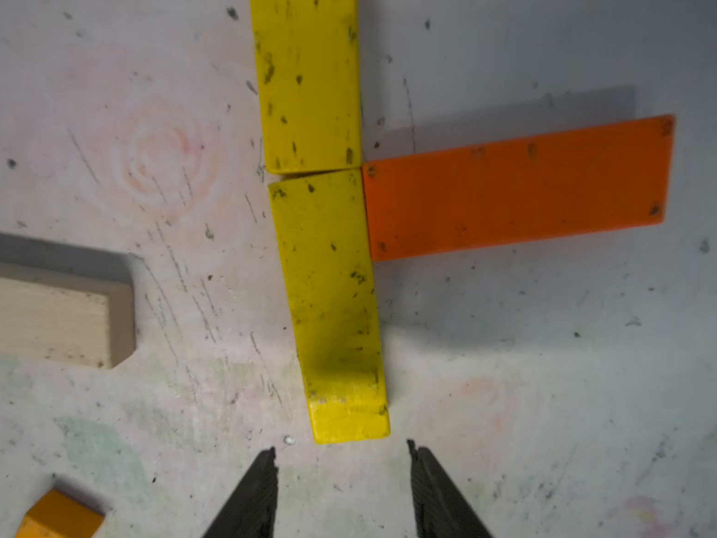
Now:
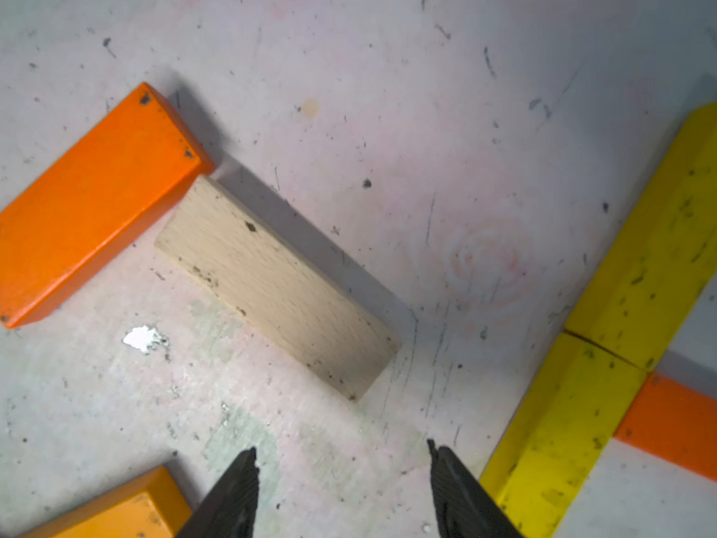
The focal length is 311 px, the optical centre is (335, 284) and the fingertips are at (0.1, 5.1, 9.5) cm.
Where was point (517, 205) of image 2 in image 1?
[146, 81]
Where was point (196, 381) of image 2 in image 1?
[24, 413]
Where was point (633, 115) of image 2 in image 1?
out of view
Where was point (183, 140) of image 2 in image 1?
out of view
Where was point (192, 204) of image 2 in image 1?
out of view
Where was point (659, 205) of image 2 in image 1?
out of view
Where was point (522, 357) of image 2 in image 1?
[261, 232]
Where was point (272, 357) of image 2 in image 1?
[57, 363]
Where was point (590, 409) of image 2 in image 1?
[325, 247]
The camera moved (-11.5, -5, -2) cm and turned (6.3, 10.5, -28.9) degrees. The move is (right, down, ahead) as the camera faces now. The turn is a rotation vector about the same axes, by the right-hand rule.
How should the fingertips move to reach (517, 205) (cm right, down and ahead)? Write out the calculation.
Match in image 1: (146, 81)
Lens distortion: small
Corrected for the turn = (146, 81) rotated by (-6.3, -10.5, 28.9) degrees = (203, 30)
Parallax in x = 203 - 517 = -314 px
Pixels from centre = 203 - 335 = -132 px
Depth = (focal length * move right - pixels from centre * move ahead) / parallax = (311 * (-11.5) - (-132) * (-2)) / (-314) = (-3576.5 - 264) / (-314) = -3840.5 / (-314) = 12.2 cm
Right of the camera ≈ 7.2 cm
Down from the camera ≈ -2.9 cm
From the fingertips = (right, down, depth) - fingertips = (7.2, -2.9, 12.2) - (0.1, 5.1, 9.5) = (7.1, -8.0, 2.7) cm
Between the fingers? no
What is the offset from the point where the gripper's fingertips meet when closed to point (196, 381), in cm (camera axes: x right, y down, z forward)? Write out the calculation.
Match in image 1: (24, 413)
Lens distortion: small
Corrected for the turn = (24, 413) rotated by (-6.3, -10.5, 28.9) degrees = (-173, 256)
Parallax in x = -173 - 196 = -369 px
Pixels from centre = -173 - 335 = -508 px
Depth = (focal length * move right - pixels from centre * move ahead) / parallax = (311 * (-11.5) - (-508) * (-2)) / (-369) = (-3576.5 - 1016) / (-369) = -4592.5 / (-369) = 12.4 cm
Right of the camera ≈ -5.6 cm
Down from the camera ≈ 3.6 cm
From the fingertips = (right, down, depth) - fingertips = (-5.6, 3.6, 12.4) - (0.1, 5.1, 9.5) = (-5.7, -1.5, 2.9) cm
Between the fingers? no
